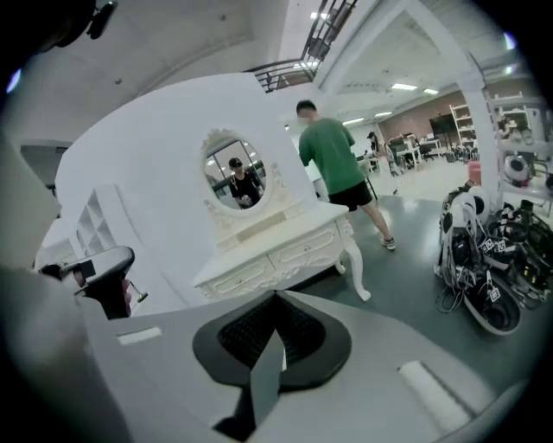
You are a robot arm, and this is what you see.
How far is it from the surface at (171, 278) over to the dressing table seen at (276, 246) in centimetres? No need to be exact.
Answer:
~121 cm
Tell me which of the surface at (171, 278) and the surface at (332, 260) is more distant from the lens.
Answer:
The farther one is the surface at (171, 278).
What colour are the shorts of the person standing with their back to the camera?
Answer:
The shorts are black.
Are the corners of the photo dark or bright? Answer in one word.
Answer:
Dark
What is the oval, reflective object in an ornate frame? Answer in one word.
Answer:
Mirror
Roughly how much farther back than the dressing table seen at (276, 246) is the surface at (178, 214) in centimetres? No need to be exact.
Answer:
The surface at (178, 214) sits 28 cm further back.
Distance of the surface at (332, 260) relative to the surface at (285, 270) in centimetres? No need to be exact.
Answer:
~27 cm
